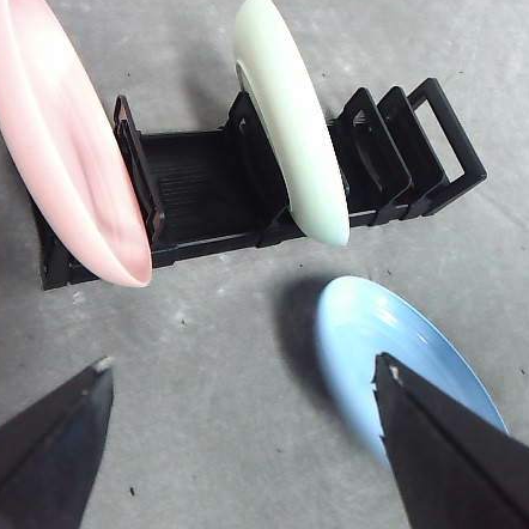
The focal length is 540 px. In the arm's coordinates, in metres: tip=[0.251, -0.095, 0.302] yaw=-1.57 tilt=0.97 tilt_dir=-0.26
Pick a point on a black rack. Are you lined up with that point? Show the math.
Black rack: pixel (210, 188)
Spot straight below the gripper: (96, 512)
Offset right in the image: about 0.061 m
Offset up in the image: about 0.259 m
Image right, in the arm's axes = (cos(yaw), sin(yaw)) = (cos(-1.57), sin(-1.57)) = (0.001, -1.000)
Image up, in the arm's axes = (-sin(yaw), cos(yaw)) = (1.000, 0.001)
Move = offset right * image right + offset up * image up = 0.061 * (0.001, -1.000) + 0.259 * (1.000, 0.001) = (0.259, -0.061) m
Goal = tip + move = (0.251, -0.095) + (0.259, -0.061) = (0.510, -0.156) m
Length of the move = sqrt(0.259^2 + (-0.061)^2) = 0.266 m
Lined up (within 0.02 m)? 0.266 >= 0.02, so no
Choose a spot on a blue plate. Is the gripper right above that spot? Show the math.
Blue plate: pixel (364, 320)
Spot straight below the gripper: (96, 512)
Offset right in the image: about 0.211 m
Offset up in the image: about 0.158 m
Image right, in the arm's axes = (cos(yaw), sin(yaw)) = (cos(-1.57), sin(-1.57)) = (0.001, -1.000)
Image up, in the arm's axes = (-sin(yaw), cos(yaw)) = (1.000, 0.001)
Move = offset right * image right + offset up * image up = 0.211 * (0.001, -1.000) + 0.158 * (1.000, 0.001) = (0.158, -0.211) m
Goal = tip + move = (0.251, -0.095) + (0.158, -0.211) = (0.409, -0.306) m
Length of the move = sqrt(0.158^2 + (-0.211)^2) = 0.264 m
Lined up (within 0.02 m)? 0.264 >= 0.02, so no
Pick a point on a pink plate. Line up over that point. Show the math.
Pink plate: pixel (98, 190)
Spot straight below the gripper: (96, 512)
Offset right in the image: about -0.034 m
Offset up in the image: about 0.200 m
Image right, in the arm's axes = (cos(yaw), sin(yaw)) = (cos(-1.57), sin(-1.57)) = (0.001, -1.000)
Image up, in the arm's axes = (-sin(yaw), cos(yaw)) = (1.000, 0.001)
Move = offset right * image right + offset up * image up = -0.034 * (0.001, -1.000) + 0.200 * (1.000, 0.001) = (0.200, 0.034) m
Goal = tip + move = (0.251, -0.095) + (0.200, 0.034) = (0.451, -0.061) m
Length of the move = sqrt(0.200^2 + 0.034^2) = 0.203 m
Lined up to begin with (within 0.02 m)? 0.203 >= 0.02, so no
